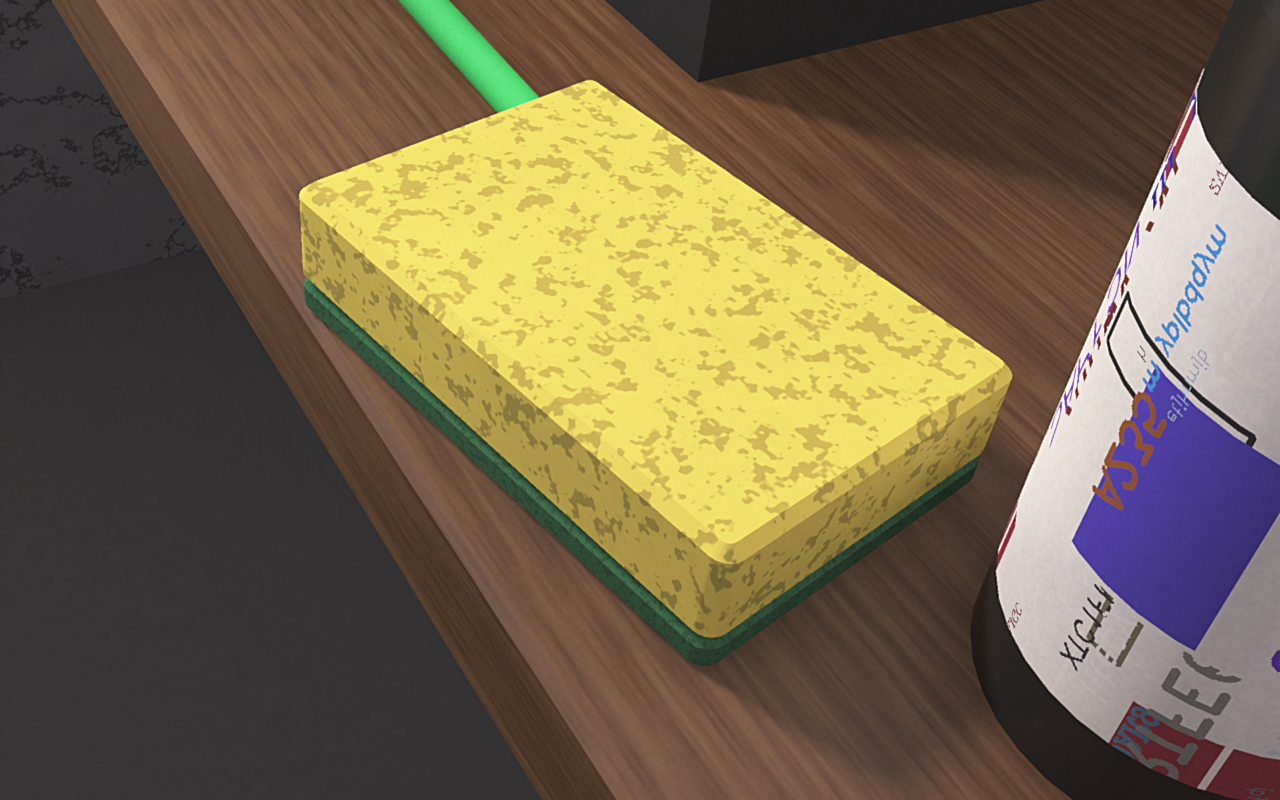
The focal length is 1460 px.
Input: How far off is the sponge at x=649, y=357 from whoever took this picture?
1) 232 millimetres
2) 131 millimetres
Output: 1)
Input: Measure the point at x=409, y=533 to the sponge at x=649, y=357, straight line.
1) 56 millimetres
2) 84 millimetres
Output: 1)
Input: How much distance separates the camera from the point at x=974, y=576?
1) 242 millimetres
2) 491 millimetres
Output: 1)
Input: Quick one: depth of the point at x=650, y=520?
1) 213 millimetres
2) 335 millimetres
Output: 1)
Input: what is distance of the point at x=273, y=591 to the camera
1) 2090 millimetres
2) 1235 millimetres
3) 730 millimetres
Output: 2)
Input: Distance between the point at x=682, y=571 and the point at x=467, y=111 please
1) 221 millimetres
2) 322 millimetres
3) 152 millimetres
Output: 3)
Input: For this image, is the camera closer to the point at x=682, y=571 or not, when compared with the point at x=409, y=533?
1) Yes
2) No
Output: 1)
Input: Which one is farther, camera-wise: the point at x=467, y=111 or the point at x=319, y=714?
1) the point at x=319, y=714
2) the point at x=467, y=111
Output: 1)
